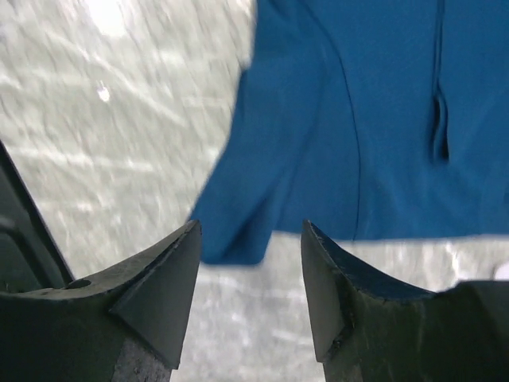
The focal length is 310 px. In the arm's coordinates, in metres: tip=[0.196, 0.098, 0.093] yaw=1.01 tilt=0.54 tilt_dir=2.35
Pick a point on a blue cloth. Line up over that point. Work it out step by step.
Blue cloth: at (370, 133)
Going straight down, the gripper lands at: (239, 176)
Gap right in the image: about 0.098 m
Gap up in the image: about 0.028 m
Image right, in the arm's axes = (cos(yaw), sin(yaw)) = (cos(1.01), sin(1.01)) = (0.532, 0.847)
Image up, in the arm's axes = (-sin(yaw), cos(yaw)) = (-0.847, 0.532)
Move = gap right * image right + gap up * image up = 0.098 * (0.532, 0.847) + 0.028 * (-0.847, 0.532) = (0.028, 0.098) m
New position = tip + move = (0.196, 0.098) + (0.028, 0.098) = (0.224, 0.196) m
Distance to move = sqrt(0.028^2 + 0.098^2) = 0.102 m
Lined up before moving (within 0.02 m)? 0.102 >= 0.02, so no
